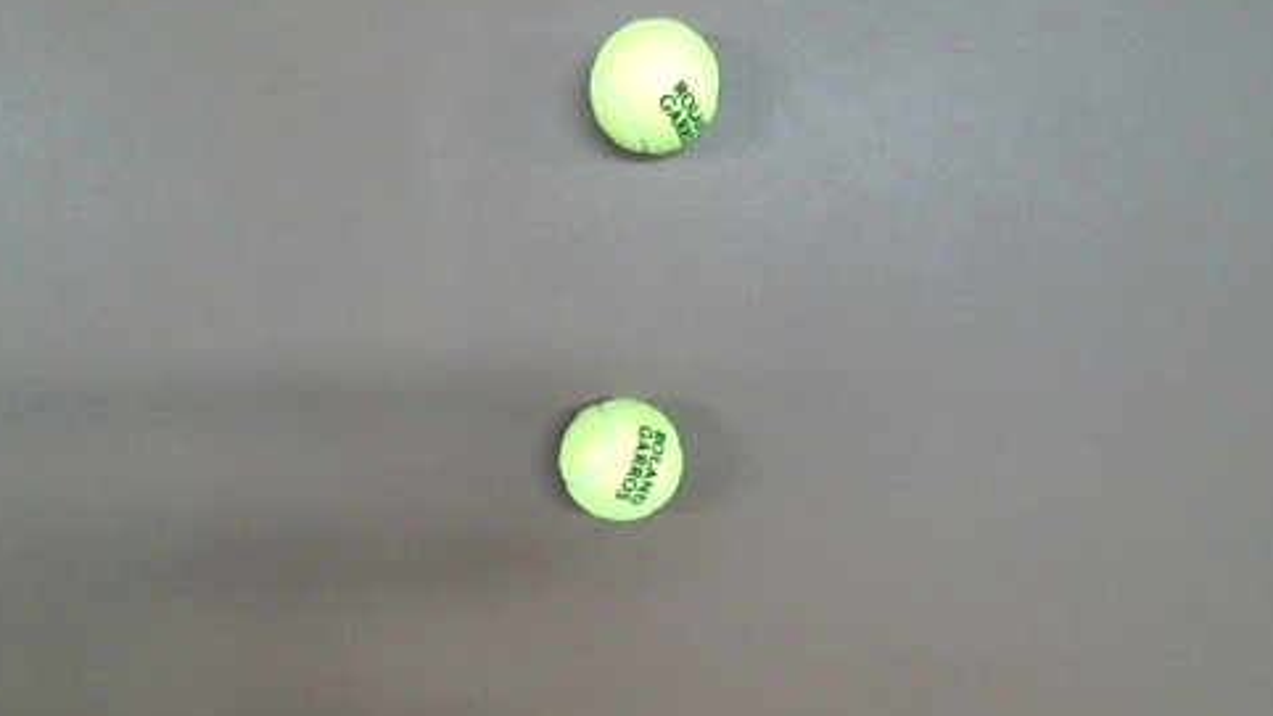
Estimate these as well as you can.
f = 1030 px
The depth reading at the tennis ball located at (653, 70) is 20 in.
